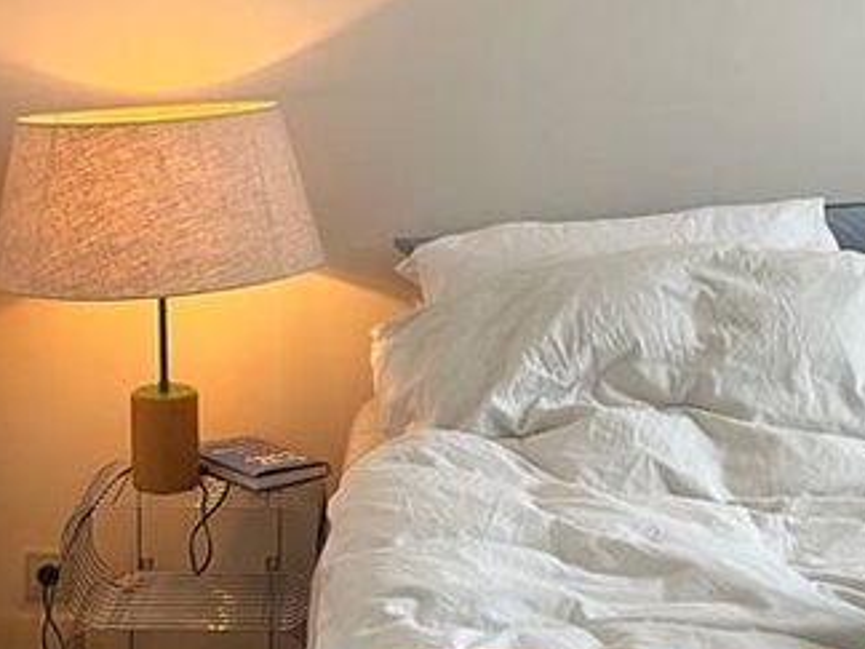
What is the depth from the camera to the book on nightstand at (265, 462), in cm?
315.3
